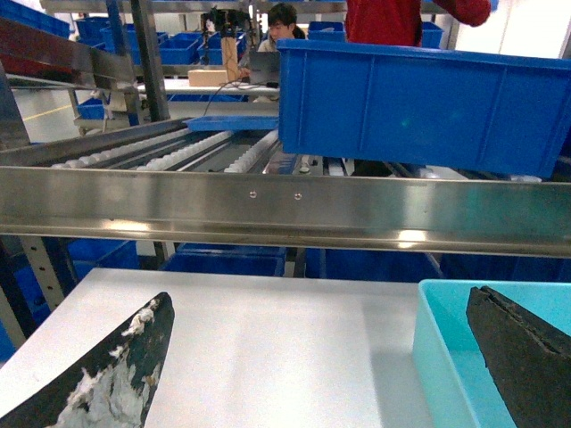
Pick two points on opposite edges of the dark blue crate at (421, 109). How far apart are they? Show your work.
Physical size: about 17.2 cm
Edges: (417, 164), (427, 49)
Size in the image = sqrt((427 - 417)^2 + (164 - 49)^2) = 115 px
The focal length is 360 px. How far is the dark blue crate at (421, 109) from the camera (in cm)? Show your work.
Depth = focal length * physical size / size in the image = 360 * 17.2 / 115 = 53.8 cm
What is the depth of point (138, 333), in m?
0.079
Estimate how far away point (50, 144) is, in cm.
64.0
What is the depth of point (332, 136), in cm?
58.9
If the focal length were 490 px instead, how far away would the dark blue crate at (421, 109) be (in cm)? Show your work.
Depth = focal length * physical size / size in the image = 490 * 17.2 / 115 = 73.3 cm
